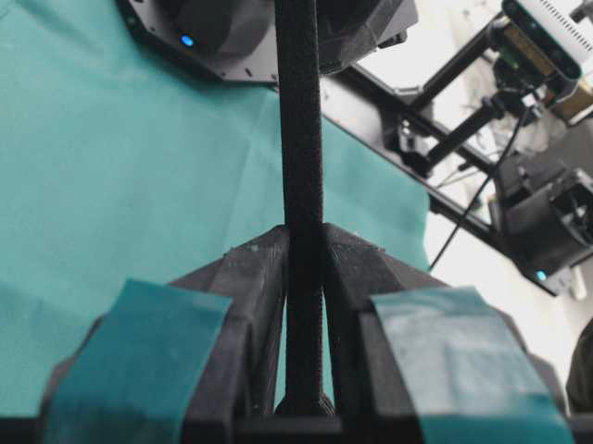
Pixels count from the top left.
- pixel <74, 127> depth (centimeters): 48.5
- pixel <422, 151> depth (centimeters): 99.1
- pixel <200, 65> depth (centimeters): 61.8
